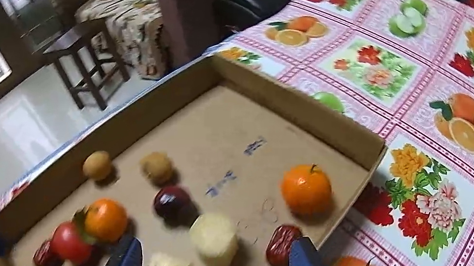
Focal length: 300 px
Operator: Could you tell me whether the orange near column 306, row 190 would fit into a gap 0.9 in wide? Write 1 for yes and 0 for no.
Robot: 0
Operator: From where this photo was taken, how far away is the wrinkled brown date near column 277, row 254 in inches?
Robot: 7.2
